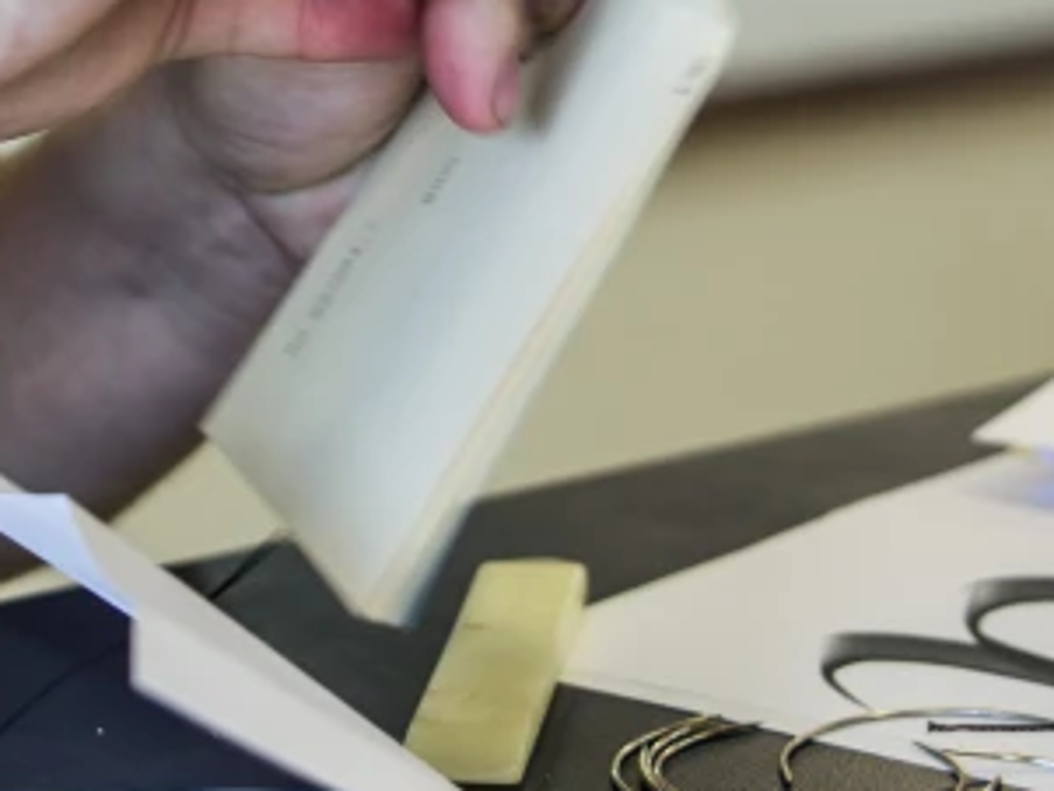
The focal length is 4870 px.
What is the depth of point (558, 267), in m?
0.85
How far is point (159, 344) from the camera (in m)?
1.00
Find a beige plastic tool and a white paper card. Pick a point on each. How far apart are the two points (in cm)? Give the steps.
Beige plastic tool: pixel (498, 670), depth ≈ 88.9 cm
White paper card: pixel (439, 190), depth ≈ 91.7 cm
Difference across the image ≈ 8.9 cm
Depth difference = 91.7 - 88.9 = 2.8 cm
Distance = √(difference across the image² + depth difference²) = √(8.9² + 2.8²) = 9.3 cm
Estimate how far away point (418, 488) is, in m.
0.85
